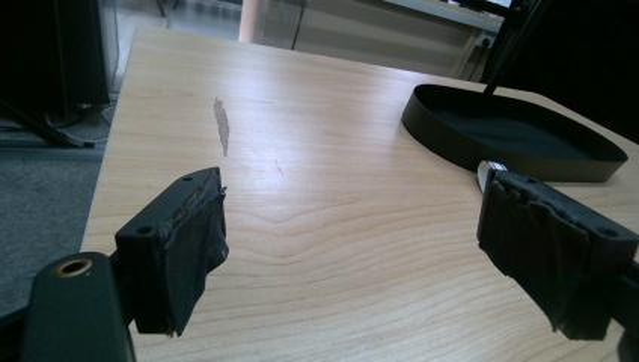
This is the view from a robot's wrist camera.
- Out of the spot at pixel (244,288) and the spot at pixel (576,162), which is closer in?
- The spot at pixel (244,288).
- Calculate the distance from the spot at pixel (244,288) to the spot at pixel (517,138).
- Around 414 mm.
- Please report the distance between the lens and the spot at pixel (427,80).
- Around 560 mm.
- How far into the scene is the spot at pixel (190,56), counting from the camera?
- Around 356 mm.
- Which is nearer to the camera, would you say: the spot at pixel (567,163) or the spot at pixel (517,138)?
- The spot at pixel (567,163).
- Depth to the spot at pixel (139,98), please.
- Around 255 mm.
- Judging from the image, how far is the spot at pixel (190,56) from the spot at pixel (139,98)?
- Around 124 mm.
